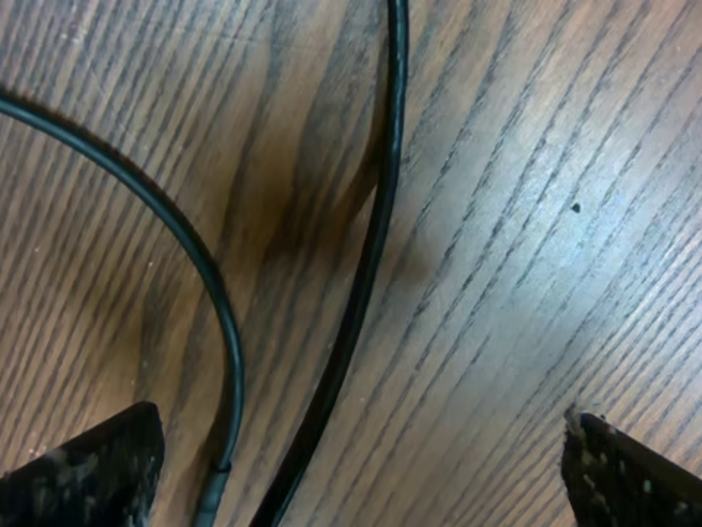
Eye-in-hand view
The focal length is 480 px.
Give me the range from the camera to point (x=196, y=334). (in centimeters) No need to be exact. 13 cm
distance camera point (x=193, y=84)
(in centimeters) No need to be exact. 10 cm
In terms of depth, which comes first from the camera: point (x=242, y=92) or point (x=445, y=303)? point (x=242, y=92)
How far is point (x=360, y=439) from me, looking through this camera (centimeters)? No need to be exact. 14 cm
